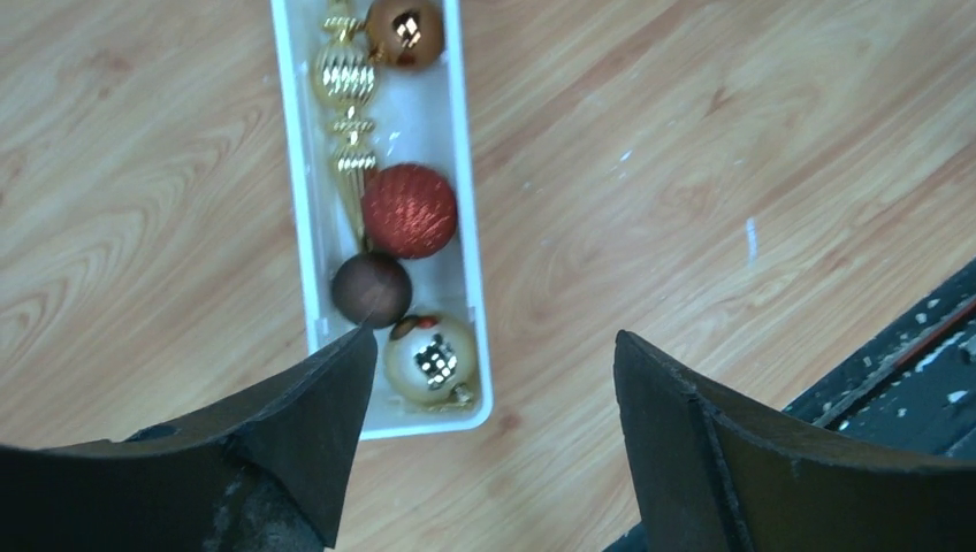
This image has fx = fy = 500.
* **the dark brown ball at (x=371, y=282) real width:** 4.6 cm
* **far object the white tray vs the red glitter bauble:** The white tray
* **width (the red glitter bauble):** 5.2 cm
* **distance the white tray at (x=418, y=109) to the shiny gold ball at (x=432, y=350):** 15.6 cm
